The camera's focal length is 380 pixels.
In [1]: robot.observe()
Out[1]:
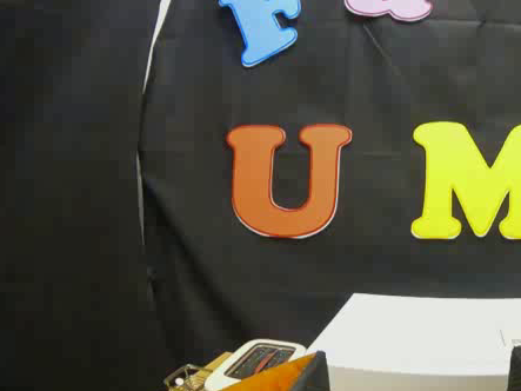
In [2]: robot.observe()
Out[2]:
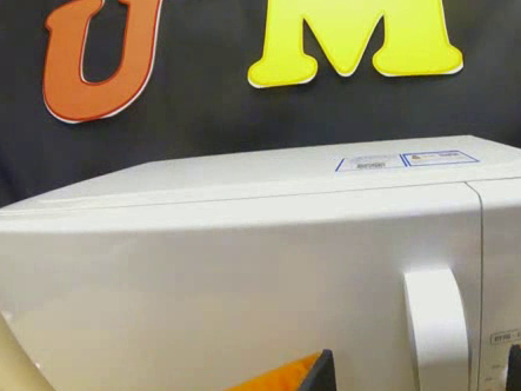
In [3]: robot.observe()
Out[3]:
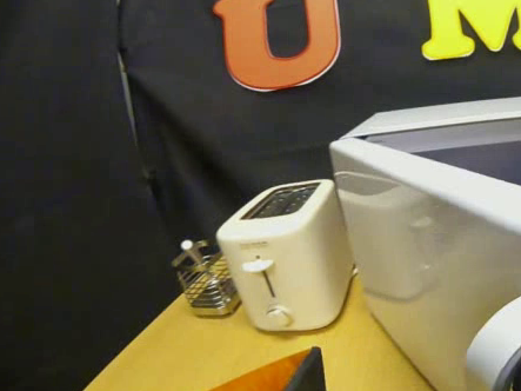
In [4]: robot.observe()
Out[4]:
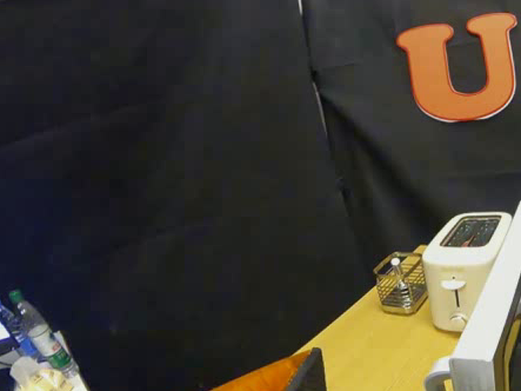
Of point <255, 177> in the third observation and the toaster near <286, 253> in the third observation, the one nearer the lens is the toaster near <286, 253> in the third observation.
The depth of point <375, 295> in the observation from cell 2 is 14.5 cm.
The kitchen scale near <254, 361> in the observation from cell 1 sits 57.0 cm from the camera.
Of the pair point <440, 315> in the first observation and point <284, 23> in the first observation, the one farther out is point <284, 23> in the first observation.
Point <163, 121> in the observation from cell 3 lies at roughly 87.1 cm from the camera.
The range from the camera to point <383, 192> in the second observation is 14.4 cm.
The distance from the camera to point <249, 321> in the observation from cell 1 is 87.9 cm.
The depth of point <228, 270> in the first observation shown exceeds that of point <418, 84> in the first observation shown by 14.6 cm.
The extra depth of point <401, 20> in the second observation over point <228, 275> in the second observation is 34.4 cm.
